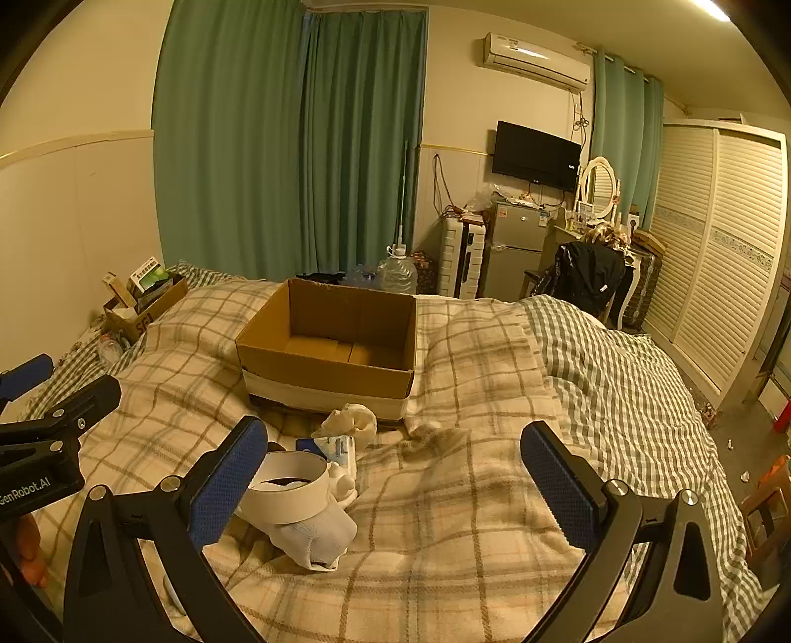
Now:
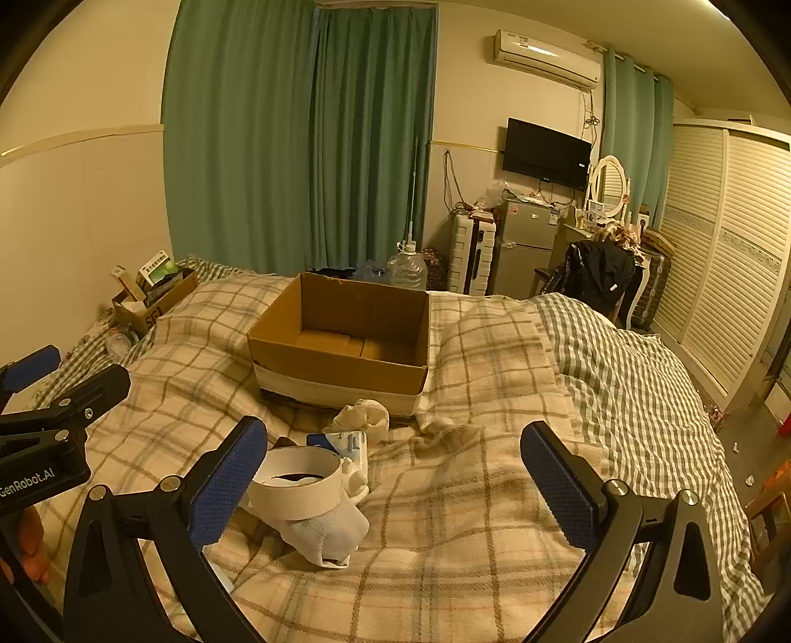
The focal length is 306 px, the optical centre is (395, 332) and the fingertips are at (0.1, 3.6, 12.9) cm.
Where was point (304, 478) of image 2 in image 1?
[292, 483]
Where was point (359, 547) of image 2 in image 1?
[347, 550]
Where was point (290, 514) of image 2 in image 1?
[278, 518]
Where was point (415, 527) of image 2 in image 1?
[402, 530]
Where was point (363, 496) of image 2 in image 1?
[351, 500]
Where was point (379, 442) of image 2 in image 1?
[368, 446]
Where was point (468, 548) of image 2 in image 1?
[455, 551]
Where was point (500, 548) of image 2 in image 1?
[487, 551]
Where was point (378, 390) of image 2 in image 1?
[365, 395]
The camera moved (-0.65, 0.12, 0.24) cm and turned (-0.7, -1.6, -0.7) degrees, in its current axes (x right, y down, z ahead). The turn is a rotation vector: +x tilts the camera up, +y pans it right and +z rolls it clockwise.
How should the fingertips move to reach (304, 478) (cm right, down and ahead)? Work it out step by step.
In image 1: (292, 483)
Lens distortion: too large to triangulate
Depth: about 23.4 cm
Right of the camera: about -7.9 cm
Down from the camera: about 12.7 cm
From the fingertips = (right, down, depth) - fingertips = (-7.9, 12.7, 23.4) - (0.1, 3.6, 12.9) = (-8.0, 9.1, 10.5) cm
Between the fingers? no
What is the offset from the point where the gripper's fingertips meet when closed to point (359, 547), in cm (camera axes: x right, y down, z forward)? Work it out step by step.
In image 1: (347, 550)
Lens distortion: too large to triangulate
Depth: about 21.4 cm
Right of the camera: about -3.1 cm
Down from the camera: about 18.6 cm
From the fingertips = (right, down, depth) - fingertips = (-3.1, 18.6, 21.4) - (0.1, 3.6, 12.9) = (-3.2, 15.0, 8.5) cm
Between the fingers? no
